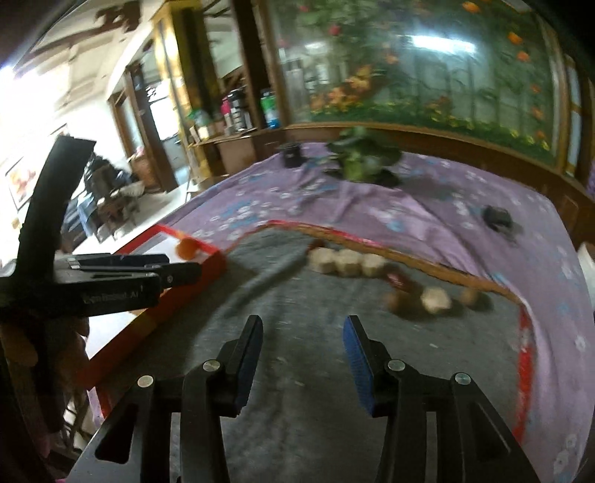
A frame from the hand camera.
Q: In the actual world, point (327, 366) is how far from point (264, 100)?
A: 167.4 cm.
Q: Distance of point (263, 152) from camera < 70 cm?
A: No.
Q: Along the viewing direction, how far away is point (327, 366)?
A: 18.1 cm.
Q: Range to point (232, 200)?
A: 48.5 cm.
Q: How far away from the viewer does point (444, 143) sit?
A: 91.3 cm.
Q: So is point (264, 100) further from the camera than 80 cm, would you say?
A: Yes.
